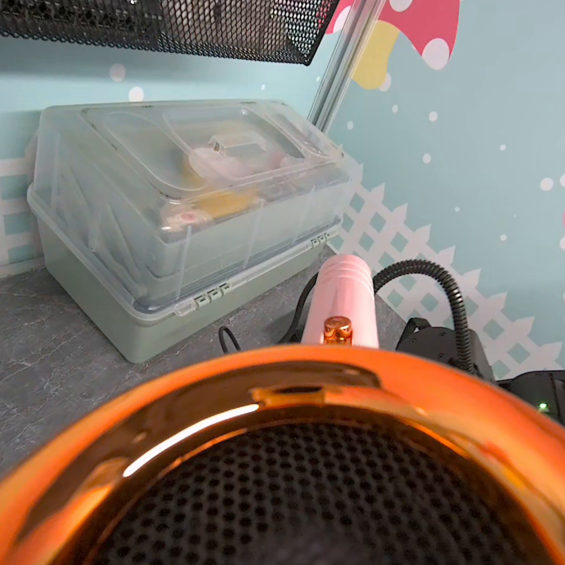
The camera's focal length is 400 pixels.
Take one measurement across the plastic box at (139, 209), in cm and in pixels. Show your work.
Physical size: about 41.5 cm
Edges: (46, 263), (300, 117)
Size in the image = sqrt((300 - 46)^2 + (263 - 117)^2) = 293 px
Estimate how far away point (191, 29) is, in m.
0.328
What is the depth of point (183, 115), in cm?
50.0
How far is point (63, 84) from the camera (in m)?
0.452
